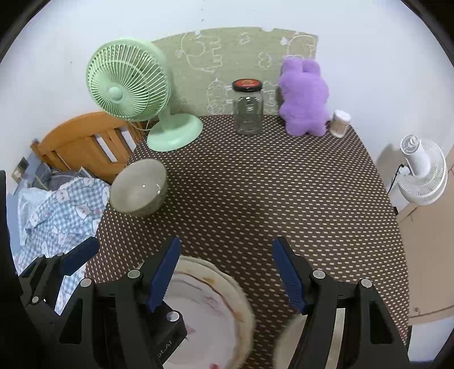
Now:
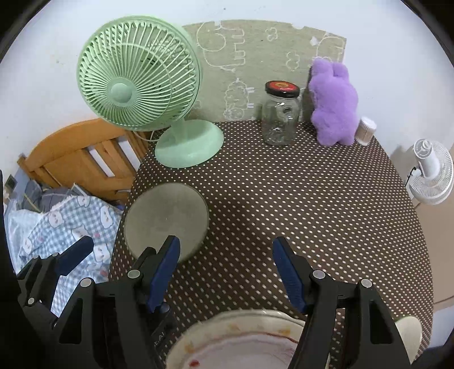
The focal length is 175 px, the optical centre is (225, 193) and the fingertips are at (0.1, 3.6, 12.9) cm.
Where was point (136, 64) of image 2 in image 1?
[124, 74]
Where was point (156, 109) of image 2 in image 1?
[139, 105]
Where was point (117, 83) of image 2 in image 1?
[112, 87]
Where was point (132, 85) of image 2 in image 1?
[122, 89]
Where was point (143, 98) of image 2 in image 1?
[130, 97]
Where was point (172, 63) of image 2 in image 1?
[148, 73]
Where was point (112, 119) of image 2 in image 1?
[111, 112]
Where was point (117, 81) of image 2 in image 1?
[112, 85]
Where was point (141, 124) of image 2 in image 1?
[131, 116]
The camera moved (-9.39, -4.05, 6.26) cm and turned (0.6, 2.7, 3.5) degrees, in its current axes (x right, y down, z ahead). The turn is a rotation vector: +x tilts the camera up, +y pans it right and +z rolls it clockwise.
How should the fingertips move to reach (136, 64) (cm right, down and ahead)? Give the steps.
In image 1: (124, 74)
Lens distortion: too large to triangulate
Depth ≈ 15.0 cm
Right of the camera ≈ -10.9 cm
Down from the camera ≈ -15.8 cm
Offset = (right, down, depth) - fingertips = (-10.9, -15.8, 15.0) - (0.1, 3.6, 12.9) = (-11.0, -19.4, 2.1) cm
Between the fingers? no
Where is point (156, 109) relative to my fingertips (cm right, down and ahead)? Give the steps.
In image 1: (139, 105)
Lens distortion: too large to triangulate
Depth ≈ 21.9 cm
Right of the camera ≈ -10.1 cm
Down from the camera ≈ -12.2 cm
Offset = (right, down, depth) - fingertips = (-10.1, -12.2, 21.9) - (0.1, 3.6, 12.9) = (-10.2, -15.8, 9.0) cm
Between the fingers? no
